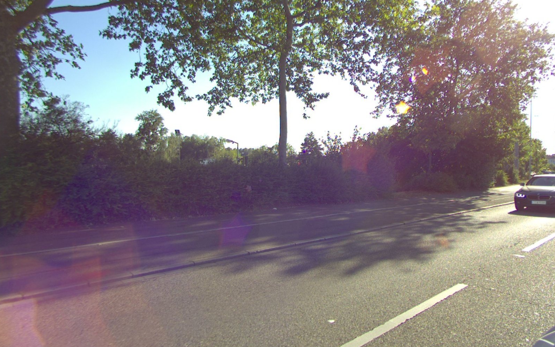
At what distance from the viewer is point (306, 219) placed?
9894 millimetres

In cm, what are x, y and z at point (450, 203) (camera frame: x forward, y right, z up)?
(1552, 765, -127)

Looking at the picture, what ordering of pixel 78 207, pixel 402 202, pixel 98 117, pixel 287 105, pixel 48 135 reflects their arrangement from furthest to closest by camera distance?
pixel 402 202
pixel 287 105
pixel 98 117
pixel 48 135
pixel 78 207

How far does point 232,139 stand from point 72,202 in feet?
52.4

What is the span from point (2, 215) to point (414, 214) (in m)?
11.3

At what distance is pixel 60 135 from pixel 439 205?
13660mm

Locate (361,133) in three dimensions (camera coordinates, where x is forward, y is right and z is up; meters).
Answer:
(17.60, 4.27, 1.96)

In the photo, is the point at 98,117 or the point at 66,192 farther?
the point at 98,117

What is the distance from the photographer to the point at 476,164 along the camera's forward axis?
2619cm

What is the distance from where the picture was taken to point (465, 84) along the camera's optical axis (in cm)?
2718

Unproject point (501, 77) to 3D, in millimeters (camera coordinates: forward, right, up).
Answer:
(22835, 14670, 6054)

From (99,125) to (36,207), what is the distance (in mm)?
3537

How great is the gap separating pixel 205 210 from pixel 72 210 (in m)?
3.59

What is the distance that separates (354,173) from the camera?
15855 millimetres

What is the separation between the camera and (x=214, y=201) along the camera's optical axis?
10.4 m

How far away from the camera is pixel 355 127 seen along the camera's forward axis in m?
17.0

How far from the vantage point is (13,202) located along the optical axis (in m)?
7.28

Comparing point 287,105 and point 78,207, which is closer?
point 78,207

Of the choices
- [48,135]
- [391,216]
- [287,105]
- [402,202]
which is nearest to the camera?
[48,135]

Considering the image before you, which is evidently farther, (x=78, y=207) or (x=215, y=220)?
(x=215, y=220)

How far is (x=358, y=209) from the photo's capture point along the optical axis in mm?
12511

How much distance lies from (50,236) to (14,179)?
159cm

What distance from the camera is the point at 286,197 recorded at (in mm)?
12562
